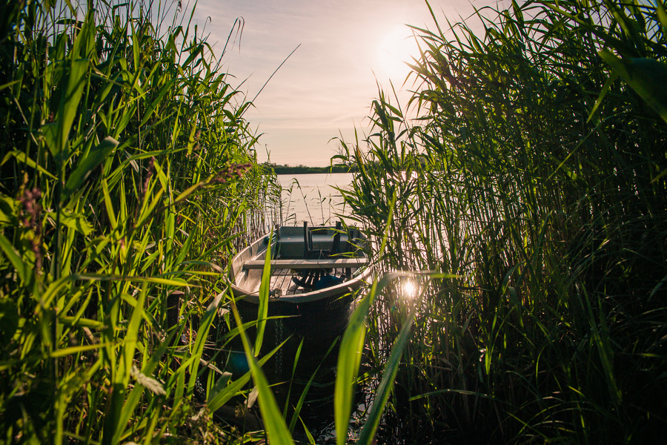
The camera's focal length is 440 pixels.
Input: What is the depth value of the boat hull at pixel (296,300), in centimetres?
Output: Along the camera's viewing axis, the boat hull at pixel (296,300) is 423.1 centimetres out.
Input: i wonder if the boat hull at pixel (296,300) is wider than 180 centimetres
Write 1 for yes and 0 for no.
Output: 0
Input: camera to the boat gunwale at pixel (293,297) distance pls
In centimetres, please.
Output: The z-distance from the camera to the boat gunwale at pixel (293,297) is 424.5 centimetres.
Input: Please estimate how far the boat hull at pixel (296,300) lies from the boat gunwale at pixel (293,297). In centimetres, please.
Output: The boat hull at pixel (296,300) and the boat gunwale at pixel (293,297) sit about 4.8 centimetres from each other.
